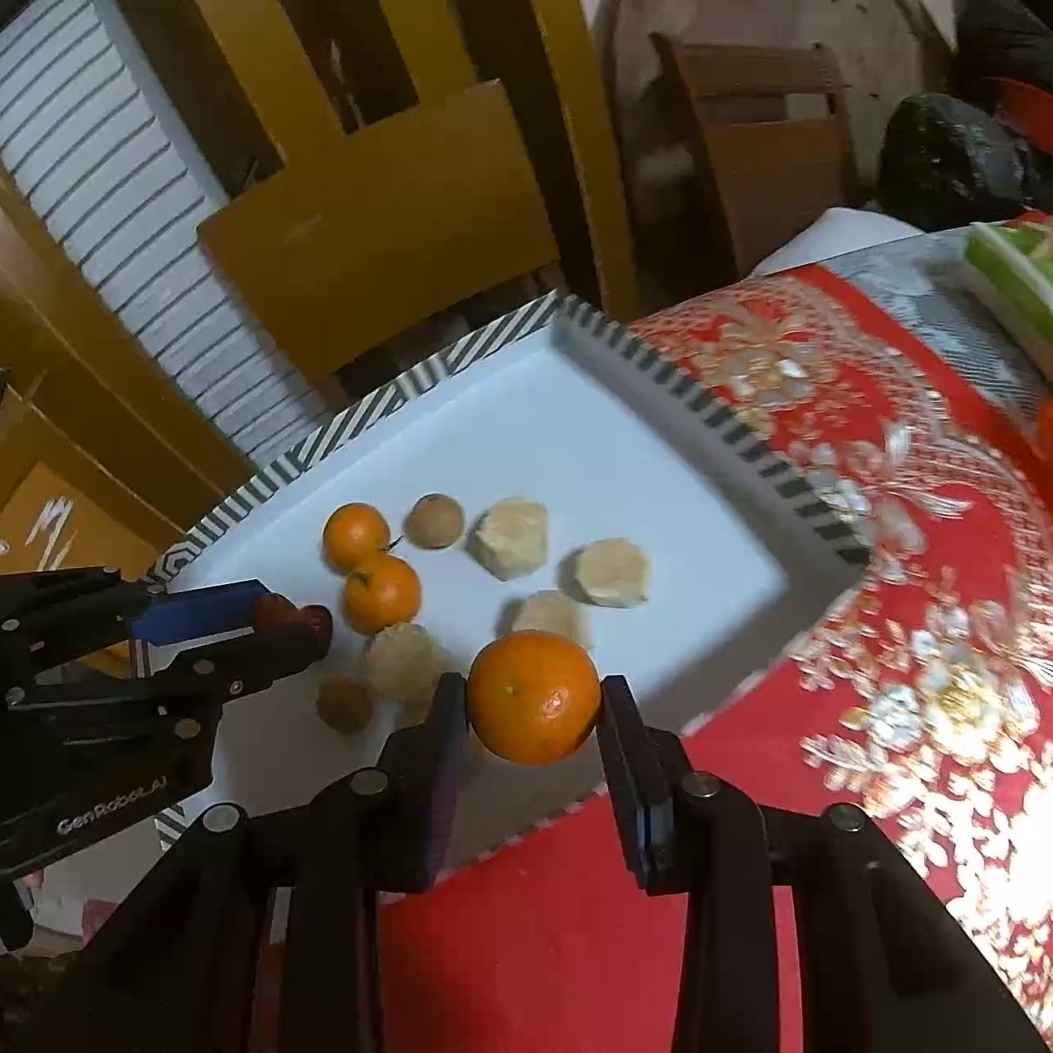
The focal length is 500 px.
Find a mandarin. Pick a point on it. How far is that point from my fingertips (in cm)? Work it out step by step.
Where the fingertips would meet: pixel (531, 695), depth ≈ 12.9 cm
Mandarin: pixel (533, 696), depth ≈ 10.5 cm
Ahead = object depth - fingertip depth = 10.5 - 12.9 = -2.4 cm
Right of the fingertips ≈ 0.0 cm
Down from the fingertips ≈ -0.7 cm
Distance = sqrt(ahead^2 + right^2 + down^2) = sqrt((-2.4)^2 + 0.0^2 + (-0.7)^2) = 2.5 cm
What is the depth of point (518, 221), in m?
0.520
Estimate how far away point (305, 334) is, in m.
0.521
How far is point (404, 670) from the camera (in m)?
0.194
